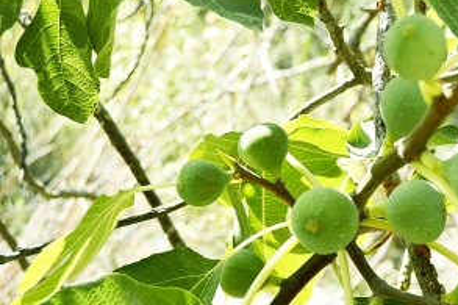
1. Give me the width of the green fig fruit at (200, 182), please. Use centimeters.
Around 2.3 centimeters
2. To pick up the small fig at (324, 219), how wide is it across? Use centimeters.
Around 2.9 centimeters
